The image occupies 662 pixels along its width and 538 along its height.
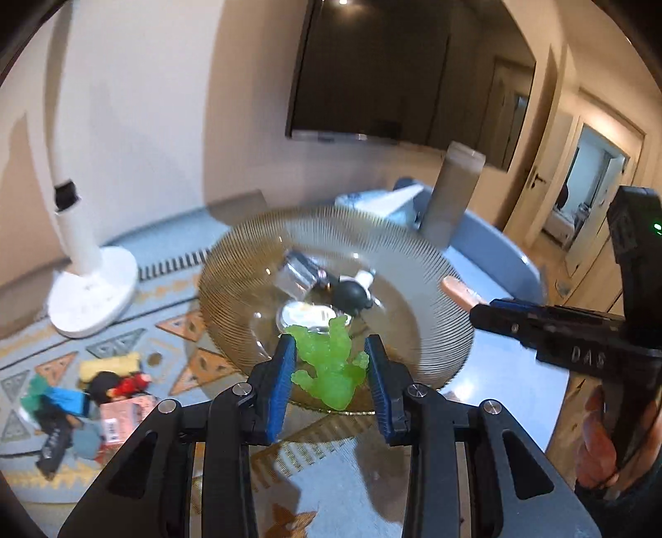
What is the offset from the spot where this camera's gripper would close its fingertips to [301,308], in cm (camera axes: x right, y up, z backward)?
(-2.8, 0.1, -13.2)

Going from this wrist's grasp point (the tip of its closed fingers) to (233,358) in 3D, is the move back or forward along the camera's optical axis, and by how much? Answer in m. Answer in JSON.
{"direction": "forward", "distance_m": 0.038}

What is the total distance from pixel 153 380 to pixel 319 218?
271 mm

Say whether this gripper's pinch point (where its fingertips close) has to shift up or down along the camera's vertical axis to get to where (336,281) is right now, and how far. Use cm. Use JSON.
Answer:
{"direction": "up", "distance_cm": 2.9}

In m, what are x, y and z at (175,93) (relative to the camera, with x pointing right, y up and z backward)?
(-0.206, 0.247, -0.230)

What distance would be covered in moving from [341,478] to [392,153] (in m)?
0.610

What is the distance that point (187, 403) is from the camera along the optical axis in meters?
0.180

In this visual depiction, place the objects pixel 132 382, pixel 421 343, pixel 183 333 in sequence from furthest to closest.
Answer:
1. pixel 421 343
2. pixel 183 333
3. pixel 132 382

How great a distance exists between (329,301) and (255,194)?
250 millimetres

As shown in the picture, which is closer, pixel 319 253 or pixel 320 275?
pixel 320 275

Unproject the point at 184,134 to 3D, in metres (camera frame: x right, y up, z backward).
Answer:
(-0.205, 0.203, -0.280)

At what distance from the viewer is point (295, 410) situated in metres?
0.199

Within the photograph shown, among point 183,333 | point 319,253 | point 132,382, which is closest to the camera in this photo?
point 132,382

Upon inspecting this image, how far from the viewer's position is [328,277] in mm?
308

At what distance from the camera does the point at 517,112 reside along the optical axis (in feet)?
1.837

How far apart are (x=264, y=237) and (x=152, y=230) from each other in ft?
0.695

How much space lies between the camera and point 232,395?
74mm

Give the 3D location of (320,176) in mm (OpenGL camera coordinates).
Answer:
(-14, 199, -477)

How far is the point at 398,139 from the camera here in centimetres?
38.3

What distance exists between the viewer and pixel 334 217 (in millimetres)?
333

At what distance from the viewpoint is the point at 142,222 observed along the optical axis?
318 millimetres

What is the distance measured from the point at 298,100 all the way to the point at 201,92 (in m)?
0.147

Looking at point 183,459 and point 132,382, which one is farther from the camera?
point 132,382

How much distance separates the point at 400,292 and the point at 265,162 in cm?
30.2

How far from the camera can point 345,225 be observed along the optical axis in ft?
1.113

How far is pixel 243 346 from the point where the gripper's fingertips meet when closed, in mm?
109

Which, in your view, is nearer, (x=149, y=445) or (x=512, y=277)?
(x=149, y=445)
